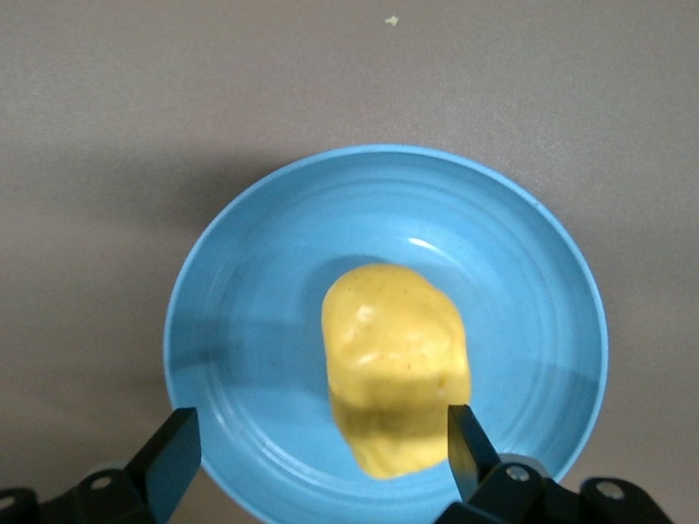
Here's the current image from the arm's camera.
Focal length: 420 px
> Distance of the potato near [395, 366] from the lens, in centimetres? Answer in JSON.
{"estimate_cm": 15.7}
> Distance of the plate near [252, 274] from the lens, in centimetres? Answer in JSON.
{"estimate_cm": 19.6}
> Distance of the surface at [223, 50] from the lens, in centimetres? Answer in JSON.
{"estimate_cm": 18.3}
> Distance of the surface at [597, 342] from the lens, in centimetres? Answer in JSON.
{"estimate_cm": 17.4}
